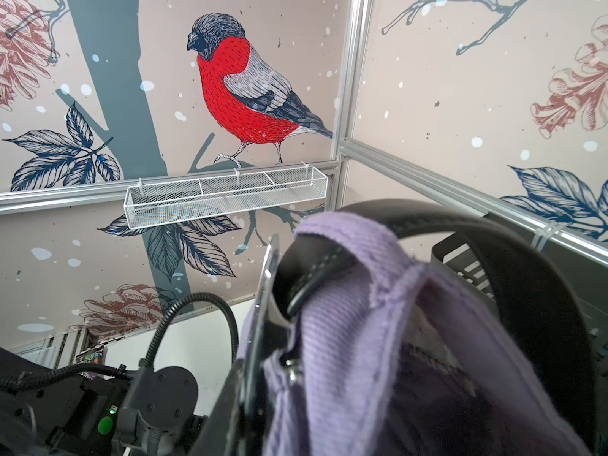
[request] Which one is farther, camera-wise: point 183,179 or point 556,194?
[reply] point 183,179
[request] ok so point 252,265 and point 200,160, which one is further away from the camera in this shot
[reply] point 252,265
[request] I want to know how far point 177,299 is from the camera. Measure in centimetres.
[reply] 72.6
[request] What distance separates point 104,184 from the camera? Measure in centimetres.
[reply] 49.6
